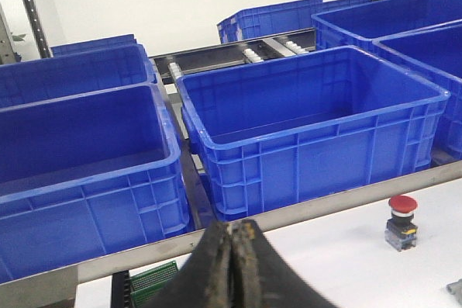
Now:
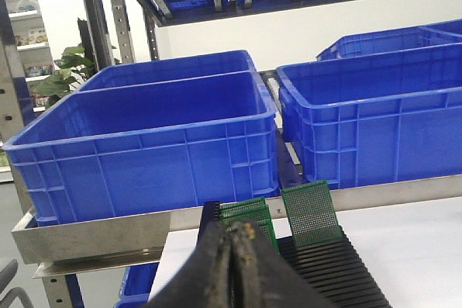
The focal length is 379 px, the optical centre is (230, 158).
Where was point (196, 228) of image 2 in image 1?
[109, 275]
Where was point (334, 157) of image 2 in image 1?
[241, 189]
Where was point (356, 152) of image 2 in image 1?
[260, 182]
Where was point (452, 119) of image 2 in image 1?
[343, 144]
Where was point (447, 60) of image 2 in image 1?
[337, 62]
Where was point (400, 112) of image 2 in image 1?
[298, 144]
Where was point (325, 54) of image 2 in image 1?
[226, 24]
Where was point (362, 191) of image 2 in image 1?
[268, 215]
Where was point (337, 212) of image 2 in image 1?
hidden
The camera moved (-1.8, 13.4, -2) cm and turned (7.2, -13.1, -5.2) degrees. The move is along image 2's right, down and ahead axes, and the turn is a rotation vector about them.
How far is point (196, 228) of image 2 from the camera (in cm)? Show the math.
Same point in image 1: (109, 275)
Lens distortion: small
With the camera's turn undone = (109, 275) rotated by (-7.2, 13.1, 5.2) degrees = (184, 315)
Shift in y = 315 - 228 = 87 px
Pixels from centre = 315 - 158 = 157 px
Depth = (focal length * move down - pixels from centre * move ahead) / shift = (379 * 13.4 - 157 * (-2)) / 87 = (5078.6 - (-314)) / 87 = 5392.6 / 87 = 62.0 cm
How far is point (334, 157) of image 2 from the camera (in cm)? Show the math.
Same point in image 1: (241, 189)
Lens distortion: small
With the camera's turn undone = (241, 189) rotated by (-7.2, 13.1, 5.2) degrees = (326, 245)
Shift in y = 245 - 157 = 88 px
Pixels from centre = 245 - 158 = 87 px
Depth = (focal length * move down - pixels from centre * move ahead) / shift = (379 * 13.4 - 87 * (-2)) / 88 = (5078.6 - (-174)) / 88 = 5252.6 / 88 = 59.7 cm
